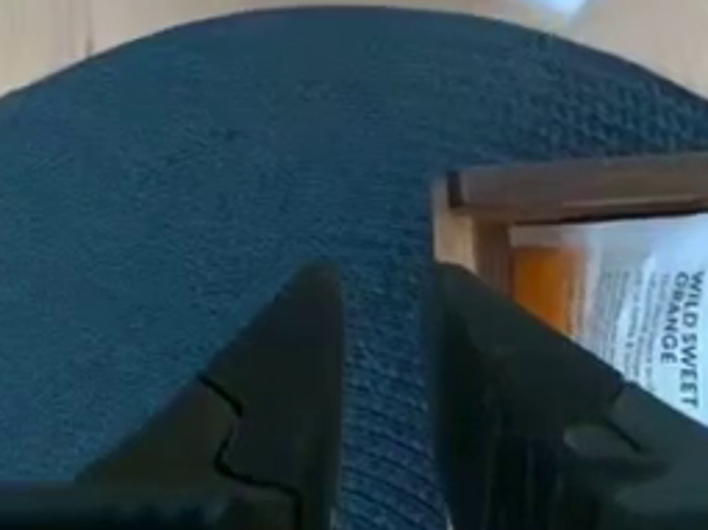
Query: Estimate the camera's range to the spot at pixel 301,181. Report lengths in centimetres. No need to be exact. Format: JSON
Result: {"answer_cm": 25}
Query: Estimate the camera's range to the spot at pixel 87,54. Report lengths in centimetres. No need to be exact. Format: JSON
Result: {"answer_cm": 27}
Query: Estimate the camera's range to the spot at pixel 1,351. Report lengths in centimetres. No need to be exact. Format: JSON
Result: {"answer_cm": 27}
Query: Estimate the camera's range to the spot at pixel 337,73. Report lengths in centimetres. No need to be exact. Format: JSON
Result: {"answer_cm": 25}
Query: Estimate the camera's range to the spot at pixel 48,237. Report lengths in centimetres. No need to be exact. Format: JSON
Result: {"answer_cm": 27}
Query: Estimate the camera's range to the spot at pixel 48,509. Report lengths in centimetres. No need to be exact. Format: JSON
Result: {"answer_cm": 4}
